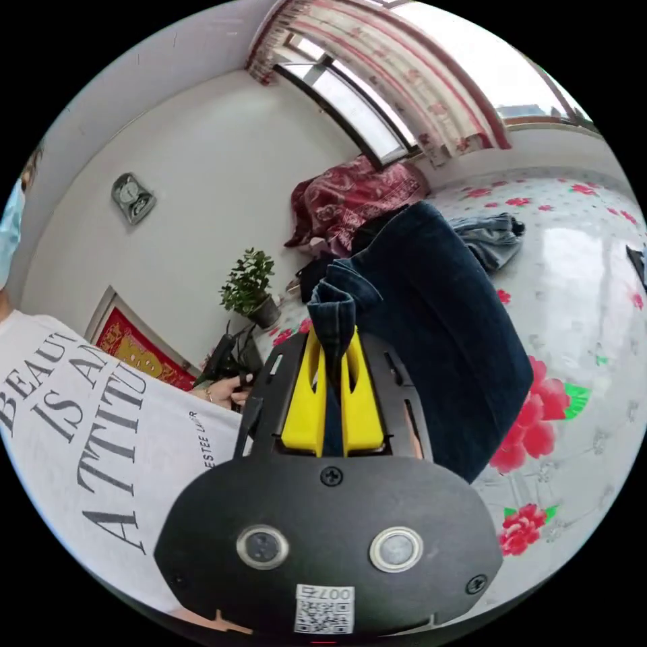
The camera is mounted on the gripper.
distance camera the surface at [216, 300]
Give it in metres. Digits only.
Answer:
1.50
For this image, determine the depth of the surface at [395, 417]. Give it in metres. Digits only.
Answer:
0.06
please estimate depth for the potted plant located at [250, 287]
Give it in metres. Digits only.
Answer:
1.25
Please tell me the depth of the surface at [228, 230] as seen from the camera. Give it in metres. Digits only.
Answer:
1.41
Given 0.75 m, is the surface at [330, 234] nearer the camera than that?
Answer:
Nope.
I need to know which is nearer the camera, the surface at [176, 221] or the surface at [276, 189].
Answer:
surface at [176, 221]
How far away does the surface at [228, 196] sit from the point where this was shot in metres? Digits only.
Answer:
1.30
